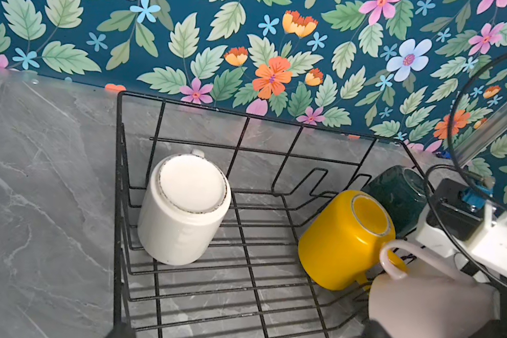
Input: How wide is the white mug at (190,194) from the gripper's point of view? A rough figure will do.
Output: 8 centimeters
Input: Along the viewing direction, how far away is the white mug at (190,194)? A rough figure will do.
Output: Estimated at 33 centimeters.
